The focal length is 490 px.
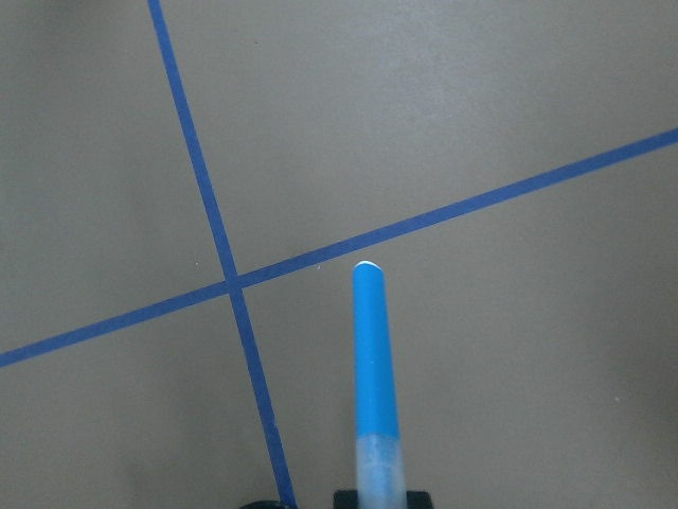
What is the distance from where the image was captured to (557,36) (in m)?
0.38

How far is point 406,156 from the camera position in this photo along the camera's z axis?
370 mm

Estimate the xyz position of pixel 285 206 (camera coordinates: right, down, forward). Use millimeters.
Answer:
(-41, -35, 373)

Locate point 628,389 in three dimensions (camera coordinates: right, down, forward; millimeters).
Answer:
(190, 90, 321)

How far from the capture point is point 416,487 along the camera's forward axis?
32.2 cm

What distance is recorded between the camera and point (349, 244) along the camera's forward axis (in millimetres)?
361

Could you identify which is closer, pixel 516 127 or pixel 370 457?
pixel 370 457

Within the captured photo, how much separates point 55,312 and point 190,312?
4.26 inches

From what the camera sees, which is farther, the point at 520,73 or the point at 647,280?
the point at 520,73

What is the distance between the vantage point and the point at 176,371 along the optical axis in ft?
1.17

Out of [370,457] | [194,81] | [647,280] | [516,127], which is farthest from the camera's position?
[194,81]

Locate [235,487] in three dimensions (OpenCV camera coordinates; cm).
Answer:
(-7.1, 16.1, 33.5)

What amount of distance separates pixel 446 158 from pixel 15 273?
349mm

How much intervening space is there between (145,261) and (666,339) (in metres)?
0.37

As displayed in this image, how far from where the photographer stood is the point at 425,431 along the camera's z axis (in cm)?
32.9

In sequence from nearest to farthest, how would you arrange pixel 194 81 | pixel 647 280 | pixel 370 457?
pixel 370 457
pixel 647 280
pixel 194 81

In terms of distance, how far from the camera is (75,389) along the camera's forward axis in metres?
0.36

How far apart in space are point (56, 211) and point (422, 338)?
30.5cm

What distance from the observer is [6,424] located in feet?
1.19

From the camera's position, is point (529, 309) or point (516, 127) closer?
point (529, 309)

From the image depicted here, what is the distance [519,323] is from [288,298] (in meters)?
0.16

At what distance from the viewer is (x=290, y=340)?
13.83 inches

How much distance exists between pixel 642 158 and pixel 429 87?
0.16m
